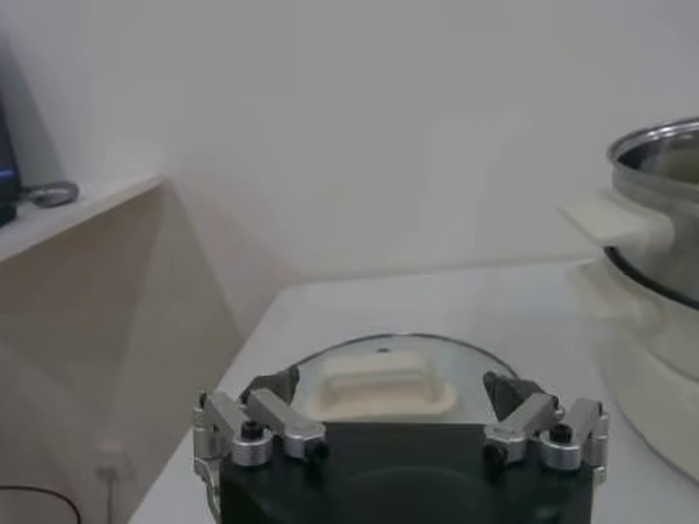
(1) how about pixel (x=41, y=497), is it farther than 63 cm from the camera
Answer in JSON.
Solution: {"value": true}
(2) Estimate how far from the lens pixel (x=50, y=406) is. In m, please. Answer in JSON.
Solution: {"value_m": 1.01}
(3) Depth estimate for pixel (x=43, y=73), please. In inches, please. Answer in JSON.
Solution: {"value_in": 28}
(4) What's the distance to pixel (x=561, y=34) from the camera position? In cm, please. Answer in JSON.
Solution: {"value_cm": 56}
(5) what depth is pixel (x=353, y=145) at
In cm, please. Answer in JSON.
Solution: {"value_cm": 67}
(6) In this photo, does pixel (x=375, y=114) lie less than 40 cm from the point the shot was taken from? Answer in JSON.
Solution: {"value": false}
